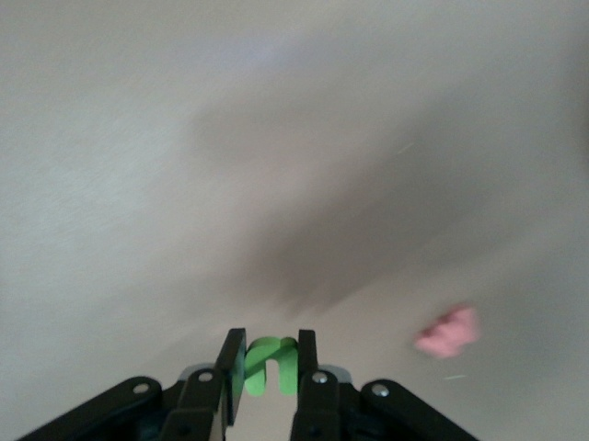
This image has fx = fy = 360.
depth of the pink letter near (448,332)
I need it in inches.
8.7 in

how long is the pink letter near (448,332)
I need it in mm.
41 mm

